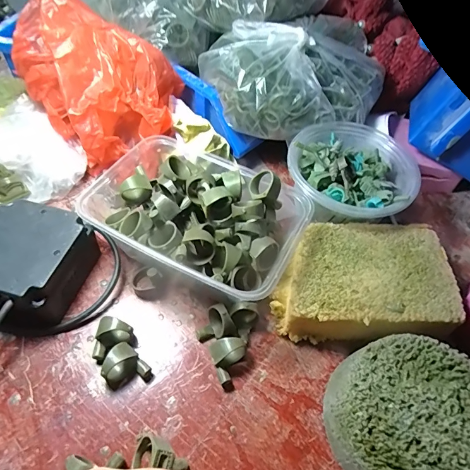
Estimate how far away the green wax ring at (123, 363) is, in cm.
25.9
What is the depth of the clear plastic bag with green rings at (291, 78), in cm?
36.5
